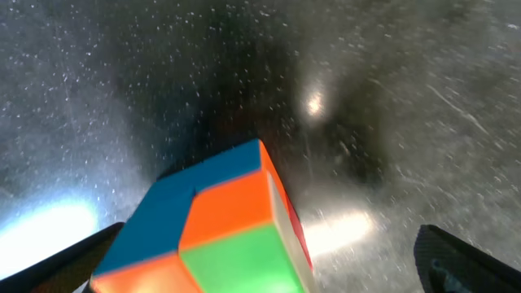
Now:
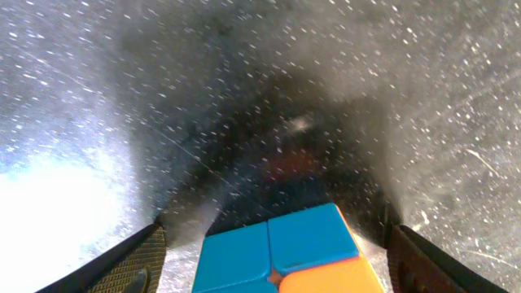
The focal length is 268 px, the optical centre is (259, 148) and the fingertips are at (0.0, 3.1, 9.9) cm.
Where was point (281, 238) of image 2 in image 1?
[207, 171]
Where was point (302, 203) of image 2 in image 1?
[230, 143]
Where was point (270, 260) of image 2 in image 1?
[194, 186]
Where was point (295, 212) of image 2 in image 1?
[225, 151]
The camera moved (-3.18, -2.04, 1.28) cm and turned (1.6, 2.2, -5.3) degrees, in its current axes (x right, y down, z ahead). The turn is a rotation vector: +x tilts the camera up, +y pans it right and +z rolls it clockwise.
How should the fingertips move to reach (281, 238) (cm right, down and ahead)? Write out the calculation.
Match in image 1: (207, 171)
Lens distortion: small
Without the rotation = (207, 171) rotated by (-1.6, -2.2, 5.3) degrees = (194, 173)
Disparity in x = 194 − 281 = -87 px
Pixels from centre = 194 − 259 = -65 px
Depth = (focal length × move right − pixels from centre × move ahead) ÷ disparity = (268 × (-3.18) − (-65) × 1.28) ÷ (-87) = (-852.24 − (-83.2)) ÷ (-87) = -769.04 ÷ (-87) = 8.8 cm
Right of the camera = (x − centre x) × depth ÷ focal length = (281 − 259) × 8.8 ÷ 268 = 0.7 cm
Down from the camera = (y − centre y) × depth ÷ focal length = (238 − 148) × 8.8 ÷ 268 = 3.0 cm
From the fingertips = (right, down, depth) − fingertips = (0.7, 3.0, 8.8) − (0.0, 3.1, 9.9) = (0.7, -0.1, -1.1) cm
If I closed now, would that point be between the fingertips? yes
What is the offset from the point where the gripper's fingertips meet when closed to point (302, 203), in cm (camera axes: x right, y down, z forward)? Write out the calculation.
Match in image 1: (230, 143)
Lens distortion: small
Without the rotation = (230, 143) rotated by (-1.6, -2.2, 5.3) degrees = (220, 147)
Disparity in x = 220 − 302 = -82 px
Pixels from centre = 220 − 259 = -39 px
Depth = (focal length × move right − pixels from centre × move ahead) ÷ disparity = (268 × (-3.18) − (-39) × 1.28) ÷ (-82) = (-852.24 − (-49.92)) ÷ (-82) = -802.32 ÷ (-82) = 9.8 cm
Right of the camera = (x − centre x) × depth ÷ focal length = (302 − 259) × 9.8 ÷ 268 = 1.6 cm
Down from the camera = (y − centre y) × depth ÷ focal length = (203 − 148) × 9.8 ÷ 268 = 2.0 cm
From the fingertips = (right, down, depth) − fingertips = (1.6, 2.0, 9.8) − (0.0, 3.1, 9.9) = (1.6, -1.1, -0.1) cm
If I closed now, would that point be between the fingertips? maybe
